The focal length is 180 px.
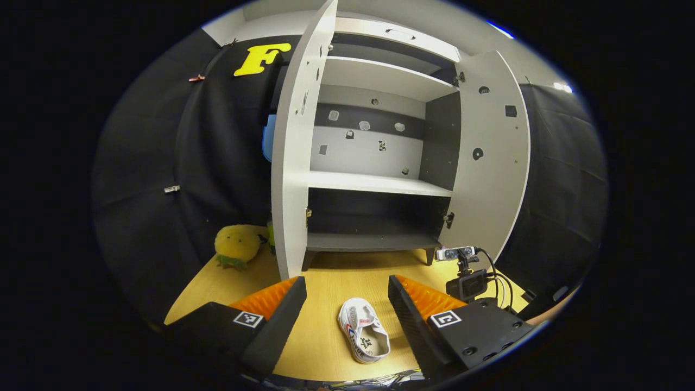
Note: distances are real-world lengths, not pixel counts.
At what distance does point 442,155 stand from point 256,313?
707 mm

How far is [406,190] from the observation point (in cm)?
47.3

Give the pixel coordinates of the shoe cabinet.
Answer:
(374,178)

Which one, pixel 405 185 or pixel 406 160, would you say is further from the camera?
pixel 406 160

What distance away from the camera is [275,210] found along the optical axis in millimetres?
198

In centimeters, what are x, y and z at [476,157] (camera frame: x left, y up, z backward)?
(-37.9, 13.2, -38.7)

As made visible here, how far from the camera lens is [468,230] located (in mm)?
412

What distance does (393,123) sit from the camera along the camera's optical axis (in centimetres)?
67.8

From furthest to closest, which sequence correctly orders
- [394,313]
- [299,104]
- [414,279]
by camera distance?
[414,279] → [394,313] → [299,104]

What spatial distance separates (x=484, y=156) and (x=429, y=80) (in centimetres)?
35.2

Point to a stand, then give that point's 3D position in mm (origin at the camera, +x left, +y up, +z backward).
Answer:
(464, 271), at (-238, -168, -260)

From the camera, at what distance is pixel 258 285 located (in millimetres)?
419

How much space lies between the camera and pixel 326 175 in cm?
57.9

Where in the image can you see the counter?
[337,277]

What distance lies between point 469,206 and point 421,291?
440 mm

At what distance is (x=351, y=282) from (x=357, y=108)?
2.438 ft

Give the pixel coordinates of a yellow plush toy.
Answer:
(237, 247)

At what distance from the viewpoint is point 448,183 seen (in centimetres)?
53.5

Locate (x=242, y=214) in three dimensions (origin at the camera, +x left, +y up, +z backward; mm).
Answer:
(550, -101, -802)

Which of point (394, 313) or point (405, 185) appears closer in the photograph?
point (394, 313)

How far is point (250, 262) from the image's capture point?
0.522 metres
